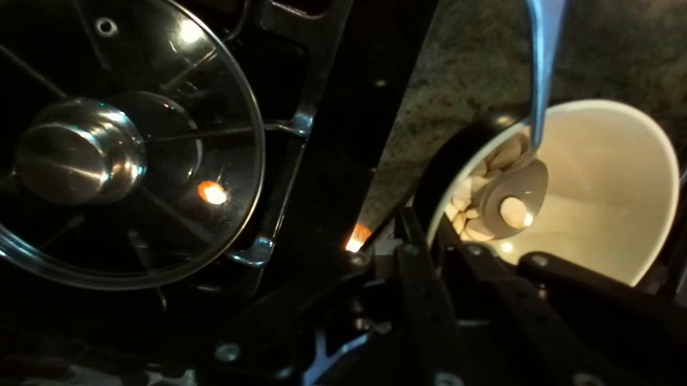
Please report the distance between the lens and the spot at pixel 156,225. Answer in inches. Answer in a sentence.
The camera depth at the spot at pixel 156,225 is 10.6 inches.
please estimate depth for the spot at pixel 460,68
Answer in inches. Answer in a sentence.
The camera's distance to the spot at pixel 460,68 comes out to 12.7 inches.
Would you say the spot at pixel 389,67 lies more than 20 inches from where the camera is?
No.
In this picture, how far from the camera is the spot at pixel 188,247 in inches? Answer in a sentence.
In camera coordinates, the spot at pixel 188,247 has a depth of 10.9 inches.
Estimate the camera's range to the spot at pixel 623,68. Answer in inches. Answer in a sentence.
The spot at pixel 623,68 lies at roughly 13.3 inches from the camera.
Does the spot at pixel 669,73 appear closer to the camera than the spot at pixel 431,347 in this picture?
No.
distance the spot at pixel 156,225 and the spot at pixel 389,67
Answer in inches. Answer in a sentence.
Going straight from the spot at pixel 156,225 to the spot at pixel 389,67 covers 8.2 inches.
Based on this photo, what's the distance between the spot at pixel 188,247 and the spot at pixel 669,73 in inches? Answer in a sentence.
The direct distance between the spot at pixel 188,247 and the spot at pixel 669,73 works out to 16.7 inches.
